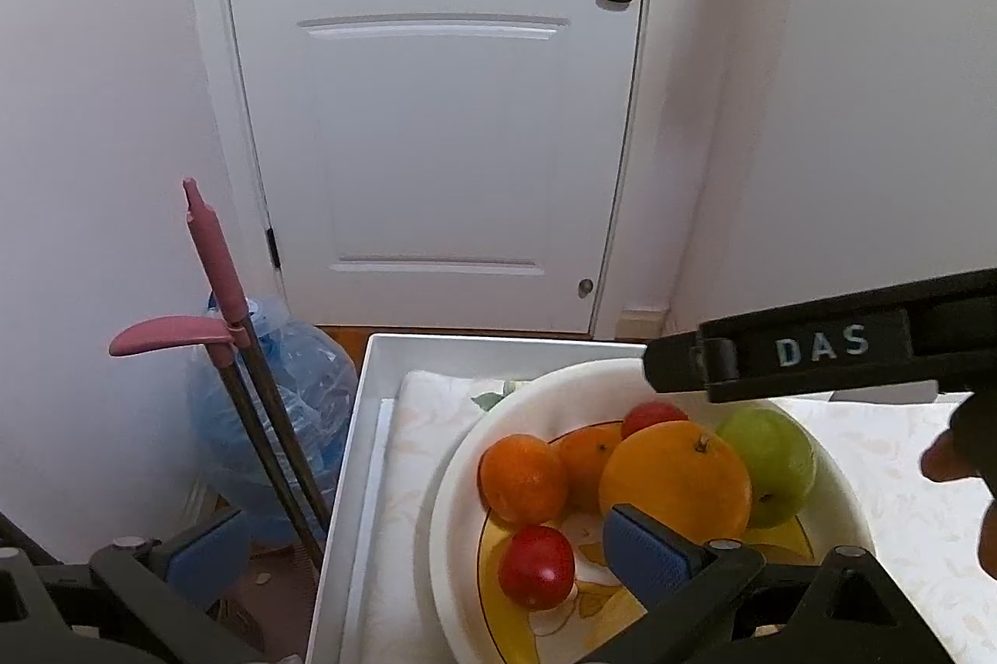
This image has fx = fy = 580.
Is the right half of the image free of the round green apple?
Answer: no
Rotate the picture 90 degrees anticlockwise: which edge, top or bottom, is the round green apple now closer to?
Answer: top
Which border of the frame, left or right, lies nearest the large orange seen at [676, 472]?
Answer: right
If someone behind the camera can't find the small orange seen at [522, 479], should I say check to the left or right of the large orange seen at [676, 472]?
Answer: left
